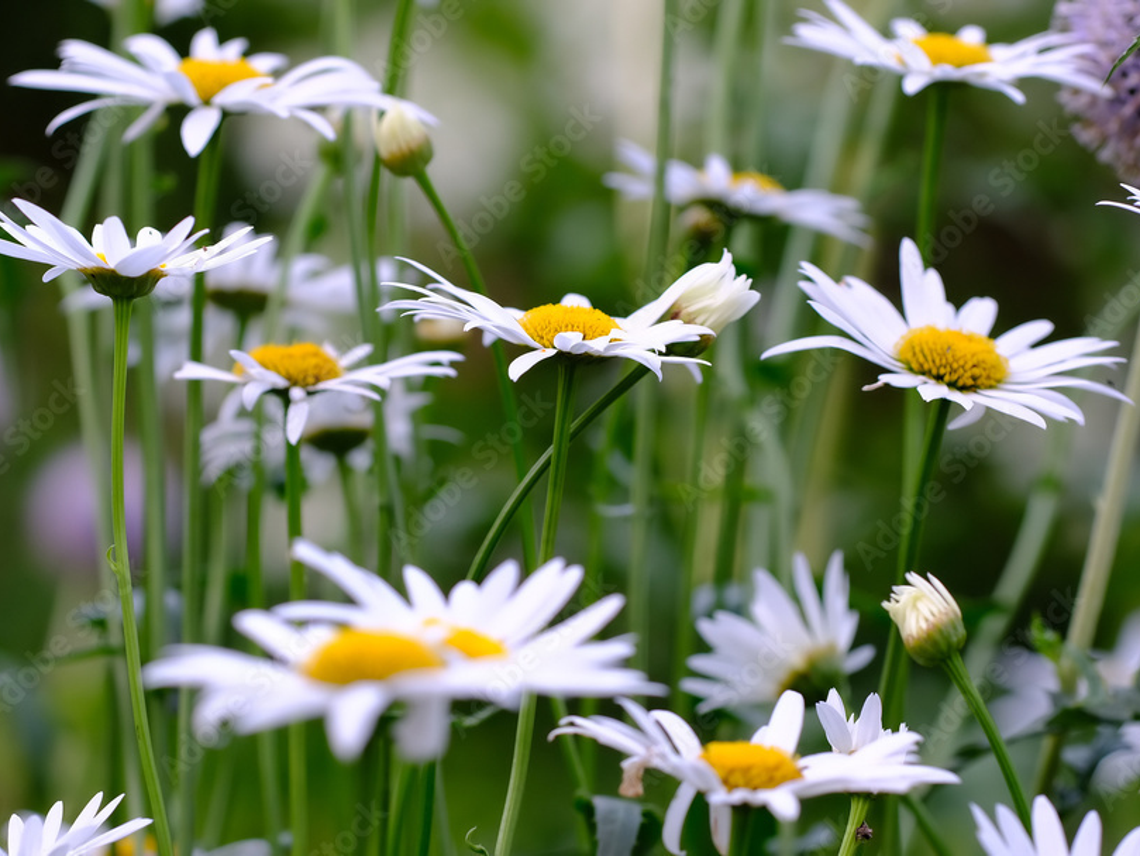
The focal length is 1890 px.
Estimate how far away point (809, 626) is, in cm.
36.6
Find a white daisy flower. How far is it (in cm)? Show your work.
Position in the image: (403, 655)
Edge pixels: (145, 680), (632, 642)
Size in pixels = sqrt((632 - 145)^2 + (680 - 642)^2) = 488 px
True size ≈ 5.5 cm
Distance from the camera = focal length * true size / size in pixels = 1890 * 5.5 / 488 = 21.3 cm
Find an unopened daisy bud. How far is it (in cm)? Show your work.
Position in the image: (927, 619)
Edge pixels: (909, 574), (946, 659)
Size in pixels = sqrt((946 - 909)^2 + (659 - 574)^2) = 93 px
True size ≈ 1.4 cm
Distance from the camera = focal length * true size / size in pixels = 1890 * 1.4 / 93 = 28.5 cm
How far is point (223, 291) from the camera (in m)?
0.400
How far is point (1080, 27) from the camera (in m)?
0.382
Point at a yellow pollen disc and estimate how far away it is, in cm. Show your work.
Position in the image: (368, 657)
Edge pixels: (302, 664), (437, 655)
Size in pixels = sqrt((437 - 302)^2 + (664 - 655)^2) = 135 px
True size ≈ 1.5 cm
Distance from the camera = focal length * true size / size in pixels = 1890 * 1.5 / 135 = 21.0 cm
